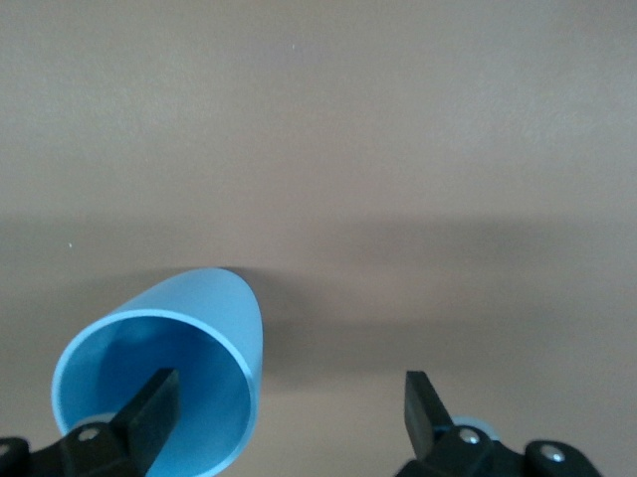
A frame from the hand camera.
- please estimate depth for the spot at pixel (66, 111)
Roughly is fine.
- 22 cm.
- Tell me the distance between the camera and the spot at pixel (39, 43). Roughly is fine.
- 21 cm.
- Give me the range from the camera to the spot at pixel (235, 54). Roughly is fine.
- 22 cm.
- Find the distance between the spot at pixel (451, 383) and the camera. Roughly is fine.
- 27 cm.
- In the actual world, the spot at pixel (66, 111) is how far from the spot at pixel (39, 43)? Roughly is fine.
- 4 cm.
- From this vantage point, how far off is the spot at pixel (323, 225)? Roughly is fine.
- 24 cm.
